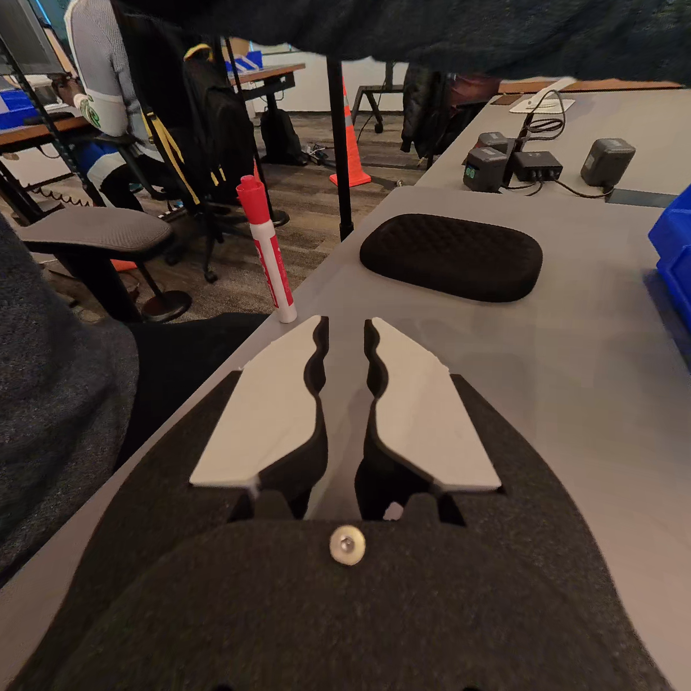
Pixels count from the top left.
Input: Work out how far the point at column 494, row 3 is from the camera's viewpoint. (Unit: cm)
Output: Roughly 15.9 cm
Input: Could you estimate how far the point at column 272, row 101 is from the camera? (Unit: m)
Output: Roughly 2.752 m
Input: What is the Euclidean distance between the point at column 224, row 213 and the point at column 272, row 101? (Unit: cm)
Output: Roughly 137.0 cm
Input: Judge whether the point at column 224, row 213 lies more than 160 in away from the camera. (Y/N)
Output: N
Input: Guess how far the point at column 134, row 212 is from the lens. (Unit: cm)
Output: Roughly 36.4 cm
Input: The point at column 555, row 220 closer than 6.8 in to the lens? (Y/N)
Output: N
